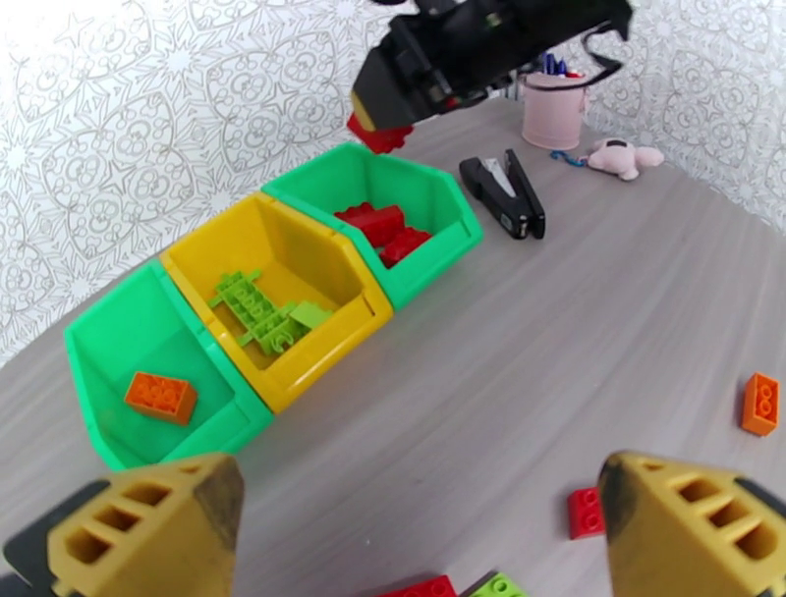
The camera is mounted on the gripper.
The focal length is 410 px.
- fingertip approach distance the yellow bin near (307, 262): 27 cm
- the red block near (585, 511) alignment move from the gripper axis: right 11 cm and down 13 cm
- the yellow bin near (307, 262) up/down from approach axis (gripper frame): down 6 cm
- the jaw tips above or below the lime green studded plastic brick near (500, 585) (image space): above
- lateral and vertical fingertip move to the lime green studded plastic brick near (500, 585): right 5 cm and down 16 cm
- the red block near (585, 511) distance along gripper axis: 6 cm
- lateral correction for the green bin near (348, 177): left 7 cm
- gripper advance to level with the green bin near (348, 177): 39 cm
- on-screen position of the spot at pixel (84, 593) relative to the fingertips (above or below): below
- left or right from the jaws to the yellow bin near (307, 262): left
